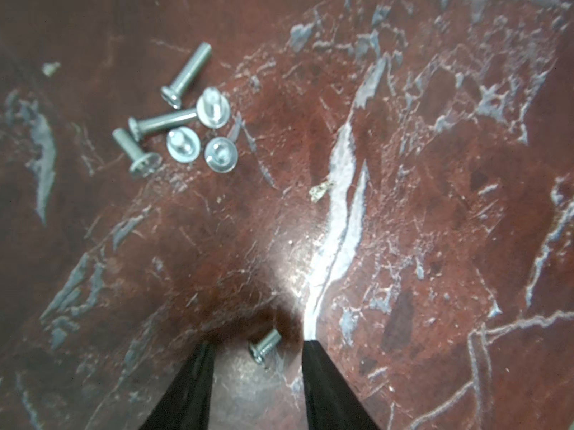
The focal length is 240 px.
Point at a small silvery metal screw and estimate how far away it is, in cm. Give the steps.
Position in the image: (172, 91)
Edge pixels: (168, 103), (202, 42)
Span in the image = sqrt((202 - 168)^2 + (103 - 42)^2) = 70 px
Real span: about 2.3 cm
Distance from the camera = focal length * real span / span in the image = 240 * 2.3 / 70 = 7.9 cm
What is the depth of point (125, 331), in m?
0.092
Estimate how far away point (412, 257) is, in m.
0.107
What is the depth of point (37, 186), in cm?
8.2
